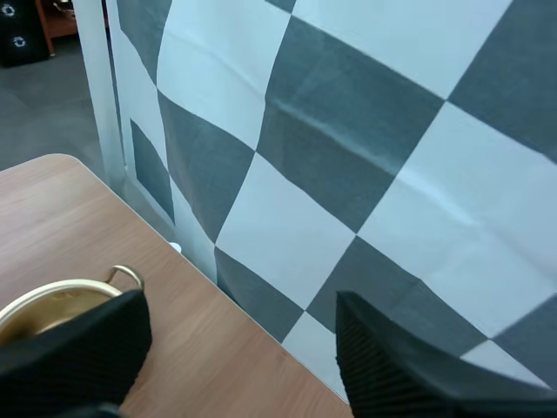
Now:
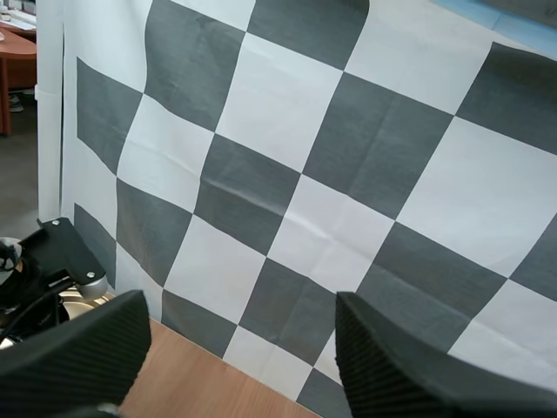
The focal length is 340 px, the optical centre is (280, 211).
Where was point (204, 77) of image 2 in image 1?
out of view
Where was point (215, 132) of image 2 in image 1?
[292, 14]
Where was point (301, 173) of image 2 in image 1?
[446, 100]
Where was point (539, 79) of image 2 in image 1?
out of view
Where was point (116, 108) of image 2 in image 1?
out of view
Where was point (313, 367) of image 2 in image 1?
hidden
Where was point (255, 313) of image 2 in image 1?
[330, 304]
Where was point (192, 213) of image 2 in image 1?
[255, 151]
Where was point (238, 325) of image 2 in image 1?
[305, 311]
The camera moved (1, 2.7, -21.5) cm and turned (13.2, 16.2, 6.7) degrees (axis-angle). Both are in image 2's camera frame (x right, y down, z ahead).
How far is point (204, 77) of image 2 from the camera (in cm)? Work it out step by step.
In image 1: out of view, so can't triangulate
Depth ~ 49.3 cm
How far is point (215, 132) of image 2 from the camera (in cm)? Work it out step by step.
In image 1: (292, 14)
Lens distortion: small
Without the rotation = (292, 14) rotated by (-13.2, -16.2, -6.7) degrees = (180, 108)
Parallax in x = 180 - 215 = -35 px
Pixels from centre = 180 - 280 = -100 px
Depth = (focal length * move right - pixels from centre * move ahead) / parallax = (340 * 1 - (-100) * (-21.5)) / (-35) = (340 - 2150) / (-35) = -1810 / (-35) = 51.7 cm
